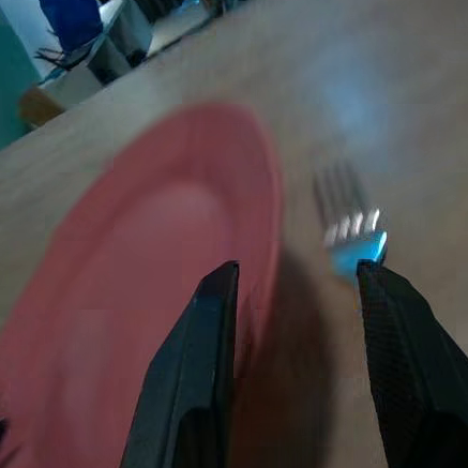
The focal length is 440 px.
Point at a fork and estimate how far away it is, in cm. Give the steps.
Pixel: (353, 237)
Edge pixels: (323, 227), (379, 210)
Size in the image = √((379 − 323)² + (227 − 210)²) = 59 px
True size ≈ 2.3 cm
Depth = focal length × true size ÷ size in the image = 440 × 2.3 ÷ 59 = 17.2 cm
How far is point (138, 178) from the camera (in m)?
0.232
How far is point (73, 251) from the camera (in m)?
0.247
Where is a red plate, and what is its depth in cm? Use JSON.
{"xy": [187, 201], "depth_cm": 20.6}
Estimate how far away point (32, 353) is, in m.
0.223
